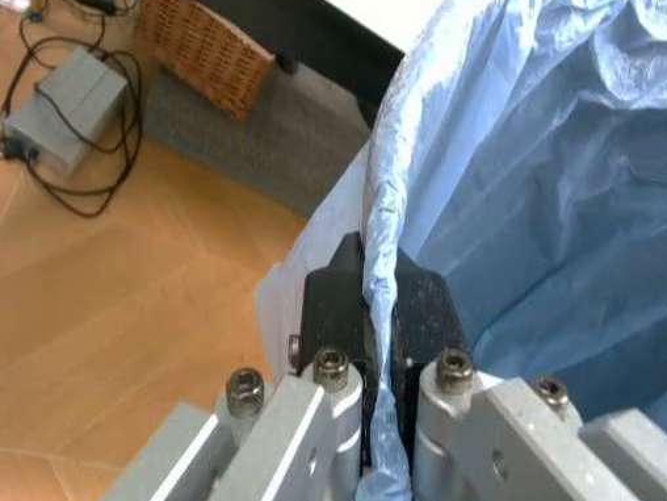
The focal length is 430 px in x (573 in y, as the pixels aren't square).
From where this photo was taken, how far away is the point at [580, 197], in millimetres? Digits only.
196

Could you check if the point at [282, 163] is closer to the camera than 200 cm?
Yes.

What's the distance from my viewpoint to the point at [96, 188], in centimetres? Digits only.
96

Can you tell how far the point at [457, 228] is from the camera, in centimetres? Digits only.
21

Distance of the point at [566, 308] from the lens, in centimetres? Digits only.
22

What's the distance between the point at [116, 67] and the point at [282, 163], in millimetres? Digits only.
474

